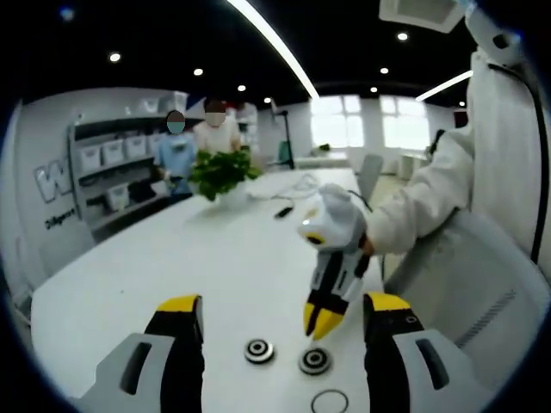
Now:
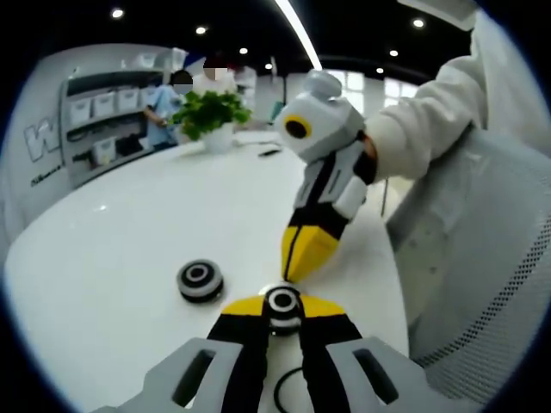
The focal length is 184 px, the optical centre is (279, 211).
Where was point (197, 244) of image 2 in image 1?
[246, 322]
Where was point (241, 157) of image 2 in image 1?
[257, 217]
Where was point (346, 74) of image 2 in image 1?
[342, 98]
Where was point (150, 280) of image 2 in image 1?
[218, 351]
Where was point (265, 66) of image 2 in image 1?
[264, 100]
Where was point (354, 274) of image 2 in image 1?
[356, 333]
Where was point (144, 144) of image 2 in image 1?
[156, 190]
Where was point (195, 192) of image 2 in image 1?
[228, 267]
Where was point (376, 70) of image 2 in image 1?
[370, 89]
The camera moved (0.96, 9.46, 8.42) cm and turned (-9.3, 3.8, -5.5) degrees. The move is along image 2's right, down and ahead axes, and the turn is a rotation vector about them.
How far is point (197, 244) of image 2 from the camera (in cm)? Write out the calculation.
Match in image 1: (246, 322)
Lens distortion: too large to triangulate
Depth ≈ 20.4 cm
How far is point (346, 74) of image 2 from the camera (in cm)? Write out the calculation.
Match in image 1: (342, 98)
Lens distortion: too large to triangulate
Depth ≈ 371.2 cm
